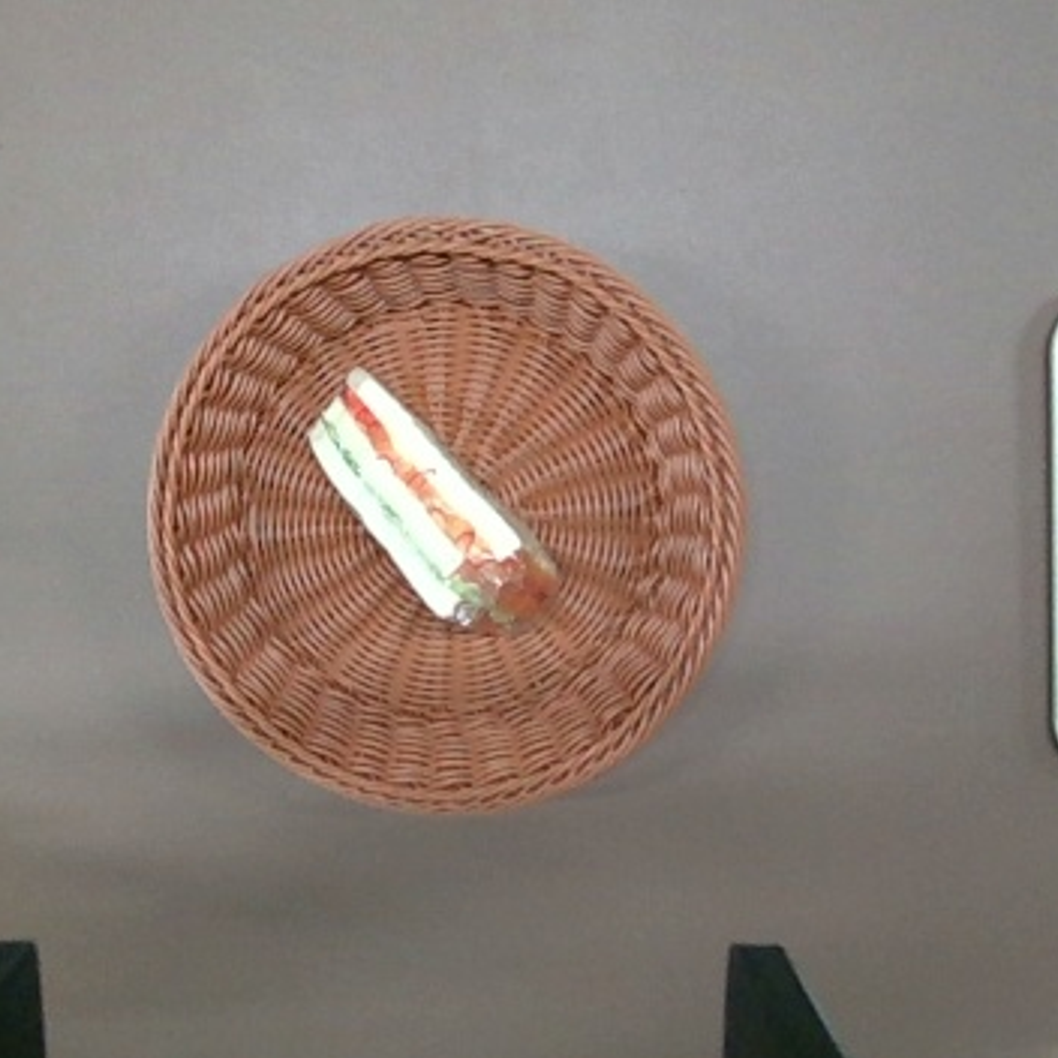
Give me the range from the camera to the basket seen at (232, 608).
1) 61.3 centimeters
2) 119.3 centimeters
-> 1
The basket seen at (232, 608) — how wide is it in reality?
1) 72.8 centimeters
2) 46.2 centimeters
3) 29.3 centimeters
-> 3
